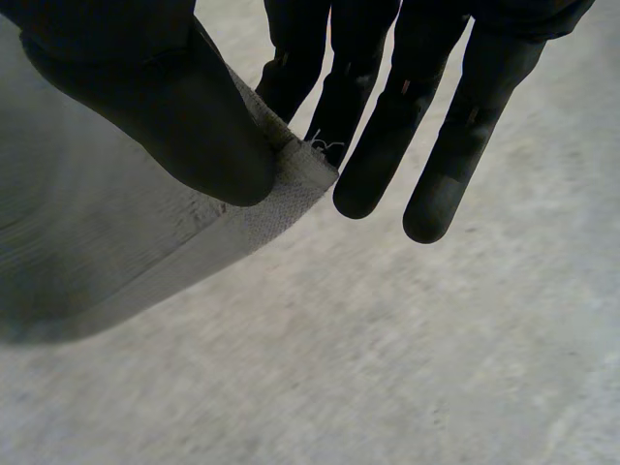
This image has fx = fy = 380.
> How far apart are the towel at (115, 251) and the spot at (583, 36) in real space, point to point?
966 mm
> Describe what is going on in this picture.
A black robotic hand is holding the corner of a piece of grey fabric between its thumb and fingers. A few loose pale threads stick out at the corner of the fabric. Behind it is a light, mottled surface.
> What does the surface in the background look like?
It is pale grey with a mottled, speckled pattern.
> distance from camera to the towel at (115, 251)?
515 mm
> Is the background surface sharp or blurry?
Blurry
